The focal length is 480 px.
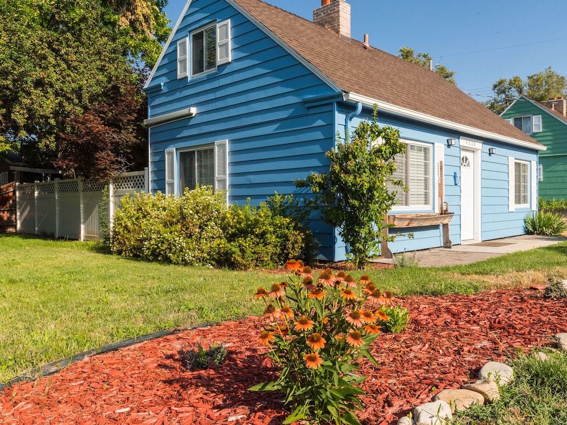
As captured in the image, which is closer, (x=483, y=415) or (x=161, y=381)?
(x=483, y=415)

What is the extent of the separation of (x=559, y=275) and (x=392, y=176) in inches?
156

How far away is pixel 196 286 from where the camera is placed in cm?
622

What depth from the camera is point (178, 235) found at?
29.1 ft

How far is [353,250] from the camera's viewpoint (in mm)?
7778

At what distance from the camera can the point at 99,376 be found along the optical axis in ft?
10.5

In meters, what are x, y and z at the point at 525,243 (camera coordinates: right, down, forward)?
(6.00, 0.78, 11.65)

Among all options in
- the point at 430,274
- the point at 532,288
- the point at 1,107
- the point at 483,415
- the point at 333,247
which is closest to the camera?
the point at 483,415

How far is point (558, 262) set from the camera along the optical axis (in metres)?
7.33

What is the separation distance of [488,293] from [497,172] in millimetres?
9067

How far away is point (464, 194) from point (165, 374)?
10.5m

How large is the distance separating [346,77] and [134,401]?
7491mm

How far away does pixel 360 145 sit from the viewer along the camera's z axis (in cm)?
747

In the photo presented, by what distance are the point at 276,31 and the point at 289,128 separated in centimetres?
208

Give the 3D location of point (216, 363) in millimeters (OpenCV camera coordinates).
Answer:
(-458, 1029, 3255)

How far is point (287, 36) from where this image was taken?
9.57 m

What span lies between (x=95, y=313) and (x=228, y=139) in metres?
6.11

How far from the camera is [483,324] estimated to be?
399 cm

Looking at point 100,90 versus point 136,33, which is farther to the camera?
point 136,33

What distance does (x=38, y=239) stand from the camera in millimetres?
14782

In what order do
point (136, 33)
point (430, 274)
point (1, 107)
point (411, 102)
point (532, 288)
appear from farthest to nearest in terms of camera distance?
point (136, 33)
point (1, 107)
point (411, 102)
point (430, 274)
point (532, 288)

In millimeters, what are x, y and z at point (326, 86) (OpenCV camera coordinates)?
(767, -2228, 8399)

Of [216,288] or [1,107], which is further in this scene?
[1,107]
